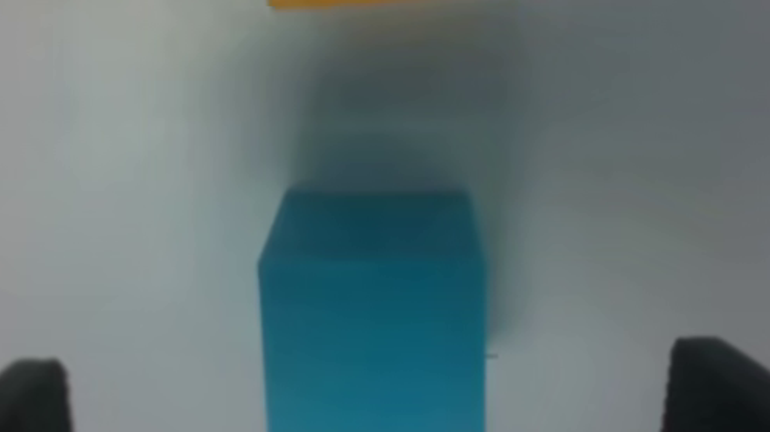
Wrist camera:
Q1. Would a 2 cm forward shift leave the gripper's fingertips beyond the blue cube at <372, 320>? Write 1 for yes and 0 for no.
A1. 0

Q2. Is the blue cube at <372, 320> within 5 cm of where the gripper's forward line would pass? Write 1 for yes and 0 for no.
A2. 1

